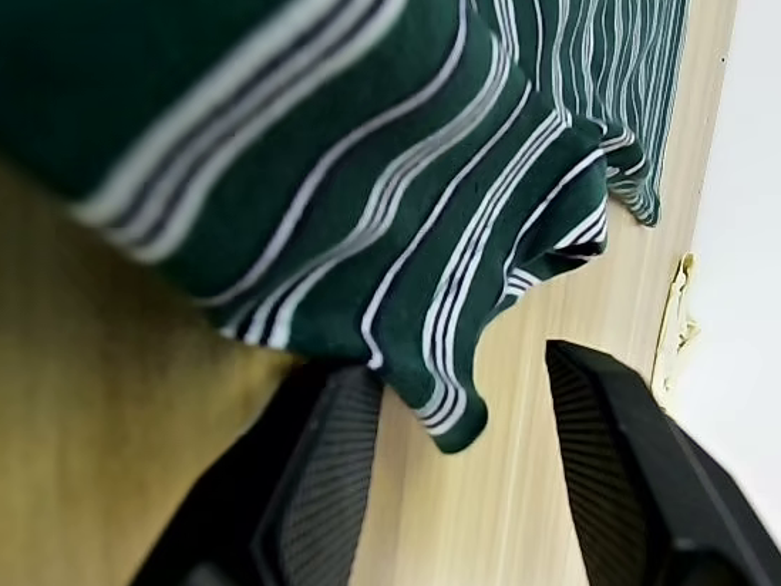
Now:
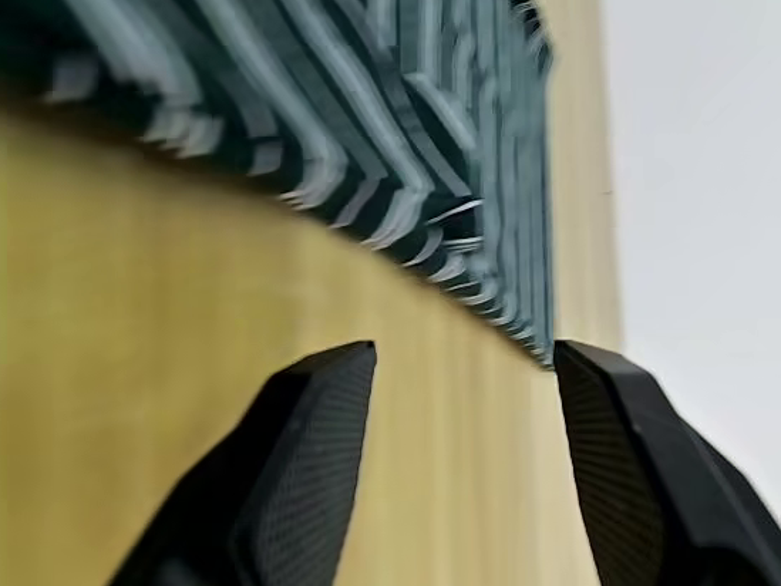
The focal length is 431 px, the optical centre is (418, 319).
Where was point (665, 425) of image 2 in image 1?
on the gripper
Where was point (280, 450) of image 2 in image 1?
on the gripper
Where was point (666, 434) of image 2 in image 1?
on the gripper
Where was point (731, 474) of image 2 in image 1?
on the gripper
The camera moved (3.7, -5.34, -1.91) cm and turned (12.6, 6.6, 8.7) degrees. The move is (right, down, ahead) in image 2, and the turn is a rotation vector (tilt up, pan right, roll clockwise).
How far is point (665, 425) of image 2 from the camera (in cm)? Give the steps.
Match in image 1: it moves with the camera, so can't triangulate
Depth ~ 6.3 cm
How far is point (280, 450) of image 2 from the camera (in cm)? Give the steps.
Match in image 1: it moves with the camera, so can't triangulate
Depth ~ 6.1 cm
